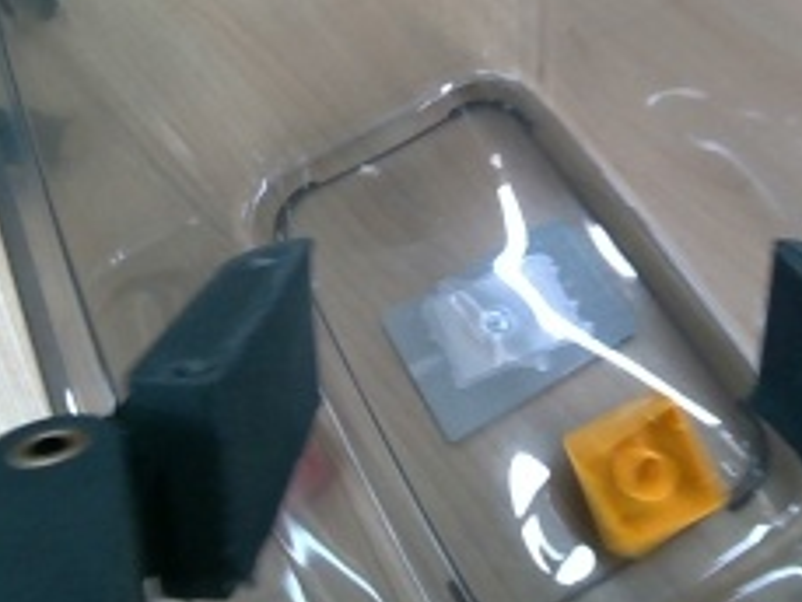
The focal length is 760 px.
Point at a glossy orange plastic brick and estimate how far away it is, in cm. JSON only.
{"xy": [653, 481], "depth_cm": 21.7}
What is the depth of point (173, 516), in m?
0.07
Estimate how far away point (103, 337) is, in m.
0.12
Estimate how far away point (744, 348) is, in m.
0.24
